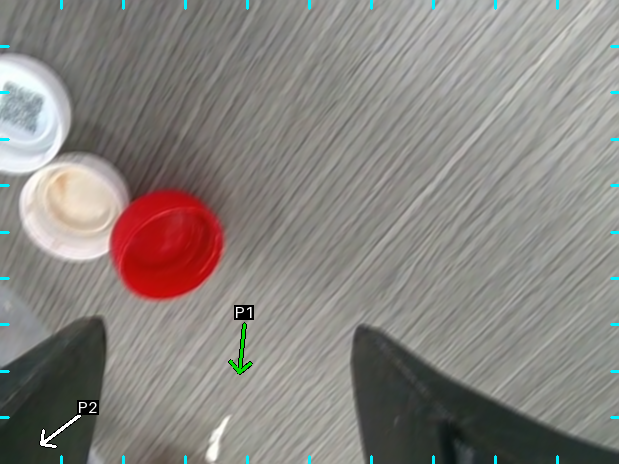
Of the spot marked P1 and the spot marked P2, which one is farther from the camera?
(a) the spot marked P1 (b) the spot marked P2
a
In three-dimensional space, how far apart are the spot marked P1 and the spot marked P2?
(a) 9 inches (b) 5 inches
b
